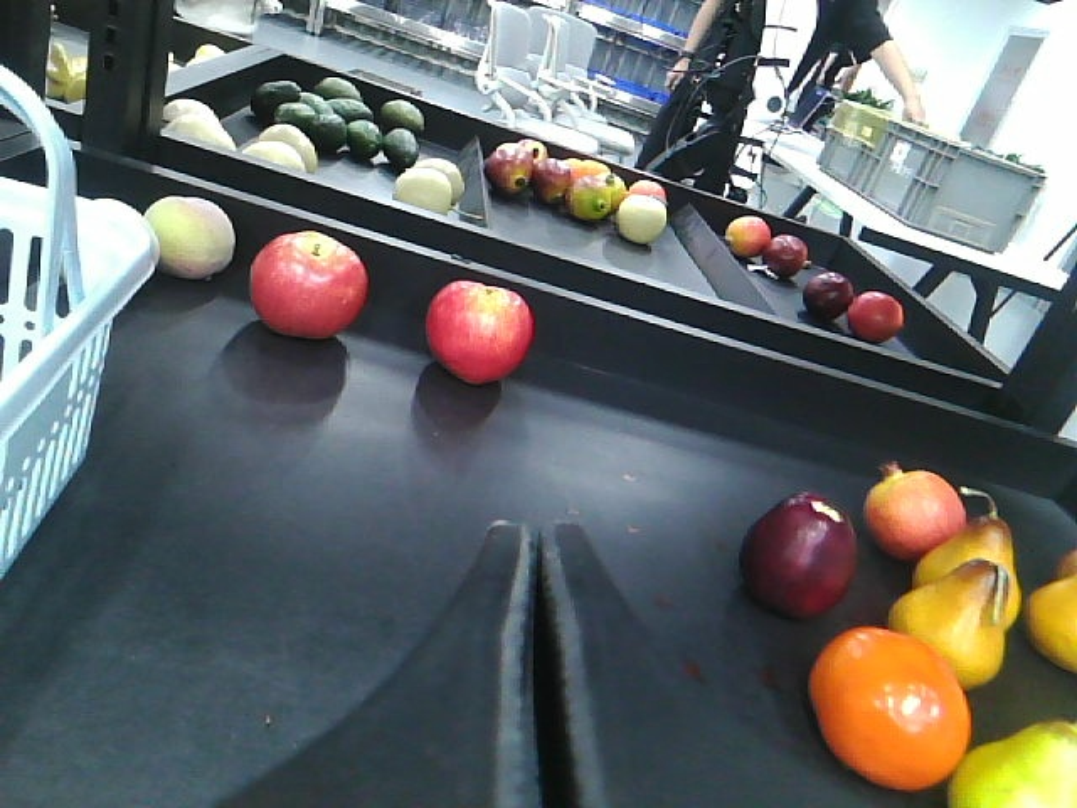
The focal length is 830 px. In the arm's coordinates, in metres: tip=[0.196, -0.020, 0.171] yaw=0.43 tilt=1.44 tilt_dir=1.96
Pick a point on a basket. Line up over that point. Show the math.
Basket: pixel (76, 256)
Going straight down, the gripper lands: below the picture
Error right in the picture ≈ -0.171 m
Error up in the picture ≈ 0.254 m
Picture right, in the arm's axes = (cos(yaw), sin(yaw)) = (cos(0.43), sin(0.43)) = (0.909, 0.417)
Picture up, in the arm's axes = (-sin(yaw), cos(yaw)) = (-0.417, 0.909)
Move = error right × picture right + error up × picture up = -0.171 × (0.909, 0.417) + 0.254 × (-0.417, 0.909) = (-0.261, 0.160) m
Target = tip + move = (0.196, -0.020) + (-0.261, 0.160) = (-0.065, 0.140) m
Distance to move = √((-0.261)² + 0.160²) = 0.306 m
Lined up before the move (within 0.02 m)? 0.306 ≥ 0.02, so no
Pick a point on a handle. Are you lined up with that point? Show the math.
Handle: pixel (36, 116)
Going straight down, the gripper lands: below the picture
Error right in the picture ≈ -0.180 m
Error up in the picture ≈ 0.232 m
Picture right, in the arm's axes = (cos(yaw), sin(yaw)) = (cos(0.43), sin(0.43)) = (0.909, 0.417)
Picture up, in the arm's axes = (-sin(yaw), cos(yaw)) = (-0.417, 0.909)
Move = error right × picture right + error up × picture up = -0.180 × (0.909, 0.417) + 0.232 × (-0.417, 0.909) = (-0.260, 0.136) m
Target = tip + move = (0.196, -0.020) + (-0.260, 0.136) = (-0.064, 0.116) m
Distance to move = √((-0.260)² + 0.136²) = 0.293 m
Lined up (within 0.02 m)? 0.293 ≥ 0.02, so no
